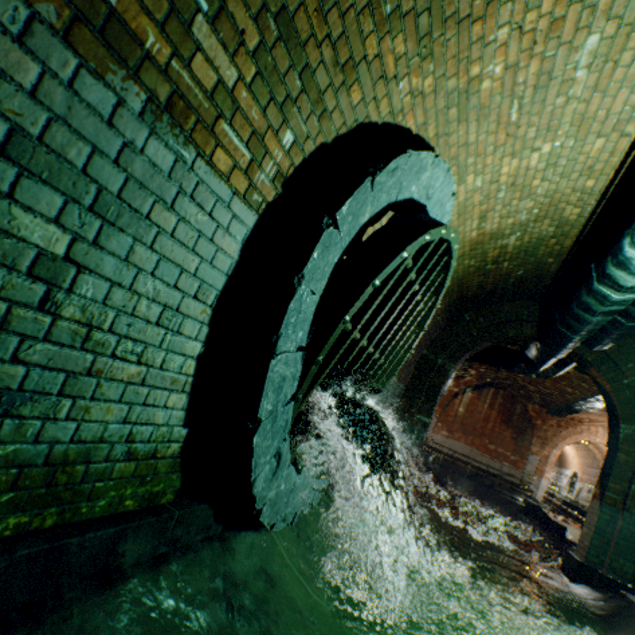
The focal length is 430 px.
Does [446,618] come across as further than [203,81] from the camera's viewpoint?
Yes

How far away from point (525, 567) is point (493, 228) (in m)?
6.21

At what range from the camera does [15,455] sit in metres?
1.48

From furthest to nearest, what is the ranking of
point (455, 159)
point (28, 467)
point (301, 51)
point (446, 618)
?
1. point (446, 618)
2. point (455, 159)
3. point (301, 51)
4. point (28, 467)

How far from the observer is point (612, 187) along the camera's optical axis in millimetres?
4592

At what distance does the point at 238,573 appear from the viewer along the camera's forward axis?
8.86 ft

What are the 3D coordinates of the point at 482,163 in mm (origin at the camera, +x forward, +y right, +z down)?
(4210, 1589, -1491)

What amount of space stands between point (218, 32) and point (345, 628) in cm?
362

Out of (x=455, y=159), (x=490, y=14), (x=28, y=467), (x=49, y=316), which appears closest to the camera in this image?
(x=49, y=316)

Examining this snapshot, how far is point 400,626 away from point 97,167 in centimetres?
389

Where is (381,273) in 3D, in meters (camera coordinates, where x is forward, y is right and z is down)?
(2.83, 0.42, -0.29)

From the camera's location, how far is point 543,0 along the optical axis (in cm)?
277

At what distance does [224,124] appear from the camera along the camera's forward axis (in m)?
1.85

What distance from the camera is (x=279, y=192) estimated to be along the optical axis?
7.87 ft

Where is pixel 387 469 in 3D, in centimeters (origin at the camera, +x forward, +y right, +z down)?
(872, 141, 309)

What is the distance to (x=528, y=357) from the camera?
10.1 metres

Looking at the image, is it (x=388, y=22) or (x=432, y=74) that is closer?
(x=388, y=22)

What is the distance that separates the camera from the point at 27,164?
1222 mm

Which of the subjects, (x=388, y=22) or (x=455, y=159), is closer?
(x=388, y=22)

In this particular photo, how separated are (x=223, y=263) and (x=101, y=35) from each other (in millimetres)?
1077

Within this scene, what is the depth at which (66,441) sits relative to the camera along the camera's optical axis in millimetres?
1662

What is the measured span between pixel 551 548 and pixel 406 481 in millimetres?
4232

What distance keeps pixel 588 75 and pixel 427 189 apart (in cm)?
147
